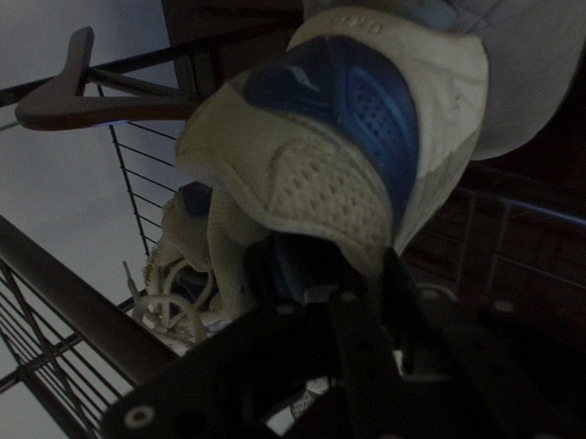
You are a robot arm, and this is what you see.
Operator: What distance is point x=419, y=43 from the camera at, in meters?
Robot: 0.164
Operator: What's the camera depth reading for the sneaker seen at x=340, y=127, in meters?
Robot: 0.142
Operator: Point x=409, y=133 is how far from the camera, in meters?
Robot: 0.155
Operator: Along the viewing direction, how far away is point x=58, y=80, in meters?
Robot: 0.384
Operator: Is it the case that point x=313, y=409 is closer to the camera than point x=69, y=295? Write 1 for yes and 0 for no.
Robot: 1
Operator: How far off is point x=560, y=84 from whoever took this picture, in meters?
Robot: 0.293
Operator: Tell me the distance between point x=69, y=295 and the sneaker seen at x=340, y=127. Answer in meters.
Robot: 0.111
